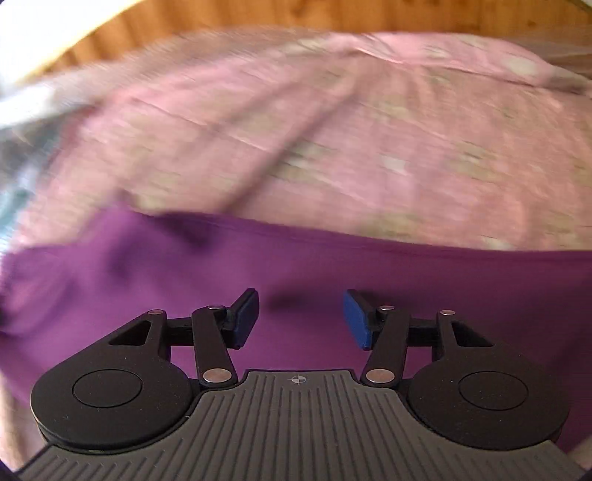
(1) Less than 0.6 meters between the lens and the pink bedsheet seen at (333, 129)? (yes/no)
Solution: Yes
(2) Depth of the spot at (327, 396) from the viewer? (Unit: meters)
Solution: 0.051
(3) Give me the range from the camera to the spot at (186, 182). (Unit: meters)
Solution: 0.278
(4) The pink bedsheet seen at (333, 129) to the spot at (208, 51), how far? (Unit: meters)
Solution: 0.286
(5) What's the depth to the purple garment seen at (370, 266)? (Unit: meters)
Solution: 0.179
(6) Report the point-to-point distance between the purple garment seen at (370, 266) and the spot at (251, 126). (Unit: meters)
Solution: 0.226
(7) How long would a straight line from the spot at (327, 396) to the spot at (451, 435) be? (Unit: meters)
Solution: 0.028
